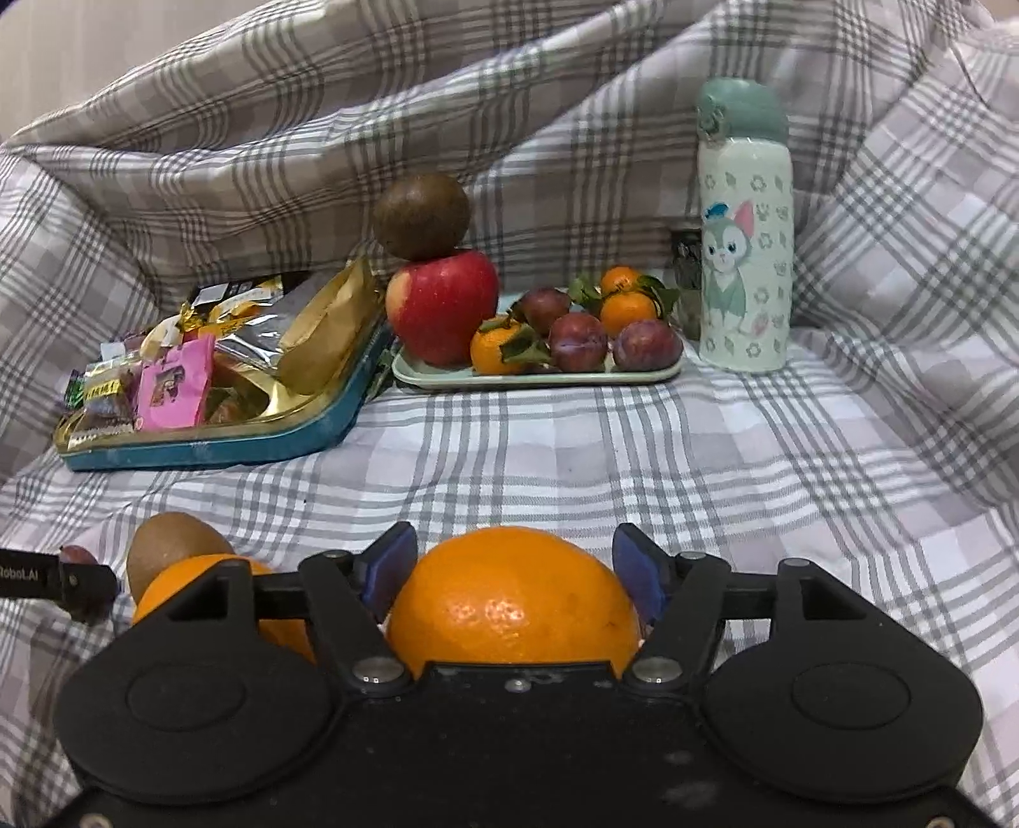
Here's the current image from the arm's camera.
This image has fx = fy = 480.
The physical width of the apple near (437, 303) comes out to 7.0 cm.
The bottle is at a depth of 23.1 cm.
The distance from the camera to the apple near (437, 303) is 28.3 cm.
